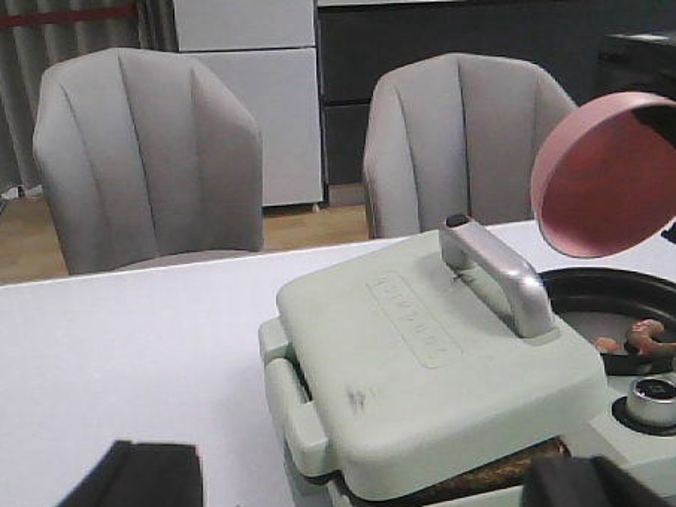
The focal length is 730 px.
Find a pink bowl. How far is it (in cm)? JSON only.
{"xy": [609, 179], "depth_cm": 54.5}
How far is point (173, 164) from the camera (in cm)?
171.2
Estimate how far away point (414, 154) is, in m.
1.423
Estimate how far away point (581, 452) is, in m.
0.458
